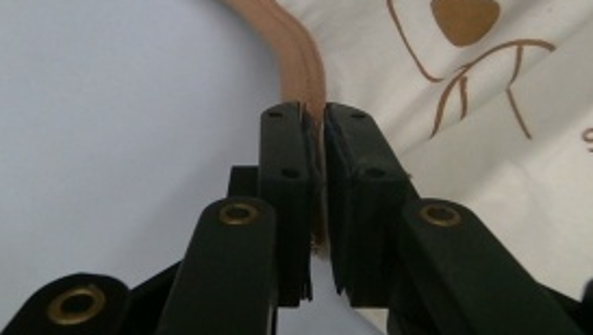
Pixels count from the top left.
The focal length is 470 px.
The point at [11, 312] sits 148 mm from the camera.
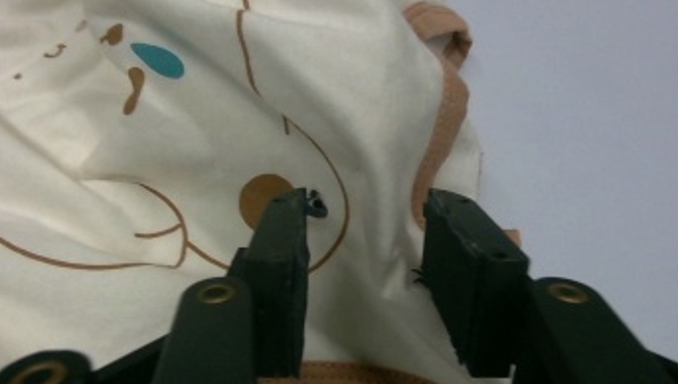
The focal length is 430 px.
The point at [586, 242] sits 157 mm from the camera.
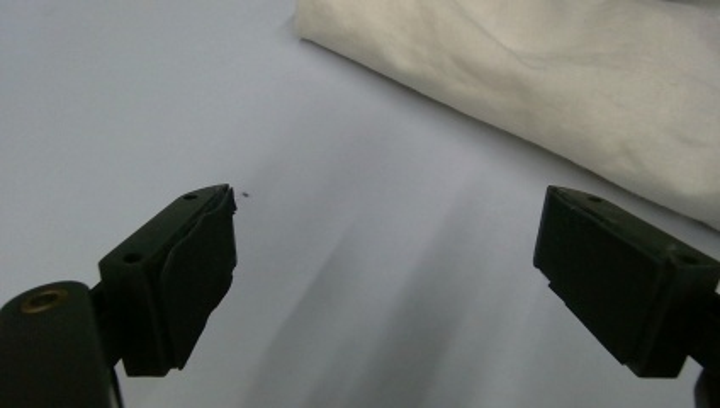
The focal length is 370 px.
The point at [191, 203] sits 85 mm from the camera.
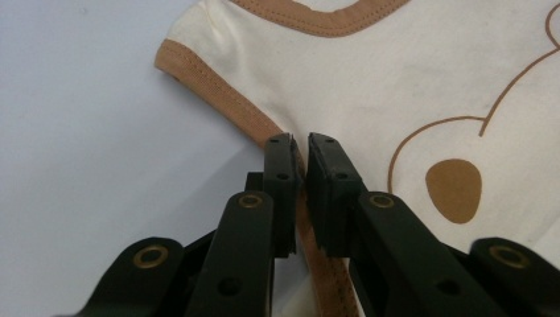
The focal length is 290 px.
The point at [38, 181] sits 109 mm from the camera.
